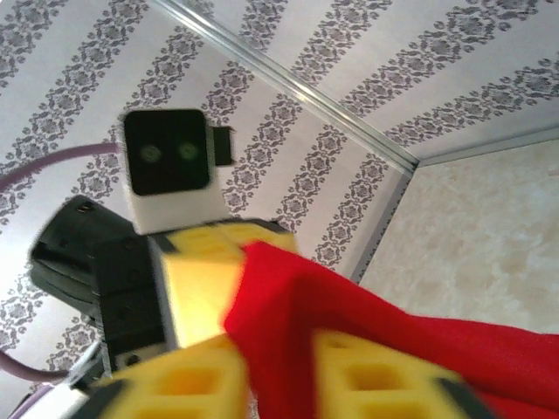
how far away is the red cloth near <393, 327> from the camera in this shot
0.084 metres
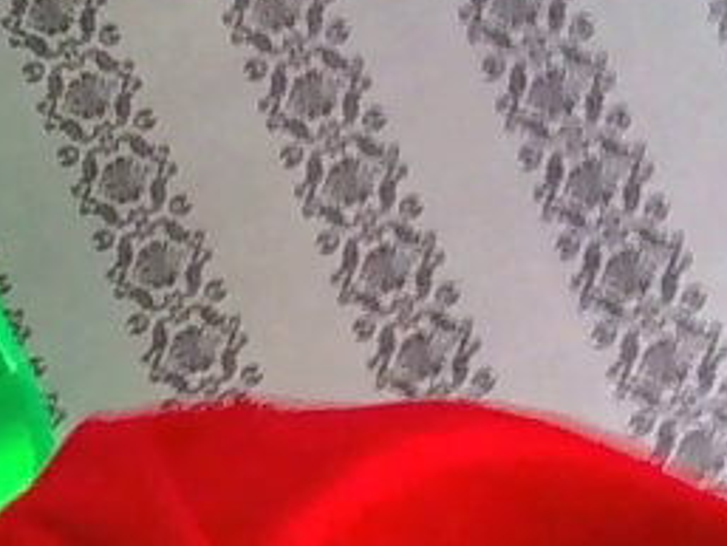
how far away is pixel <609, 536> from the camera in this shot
0.165 metres
